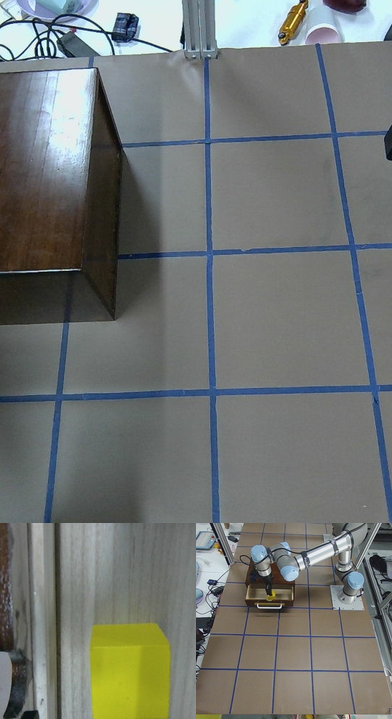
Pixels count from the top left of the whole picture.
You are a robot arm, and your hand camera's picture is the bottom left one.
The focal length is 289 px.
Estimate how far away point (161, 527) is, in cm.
20.3
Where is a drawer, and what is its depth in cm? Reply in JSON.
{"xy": [151, 554], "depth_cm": 20.8}
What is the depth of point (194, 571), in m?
0.211
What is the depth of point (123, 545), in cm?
20.6
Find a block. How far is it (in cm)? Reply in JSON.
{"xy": [130, 672], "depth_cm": 17.6}
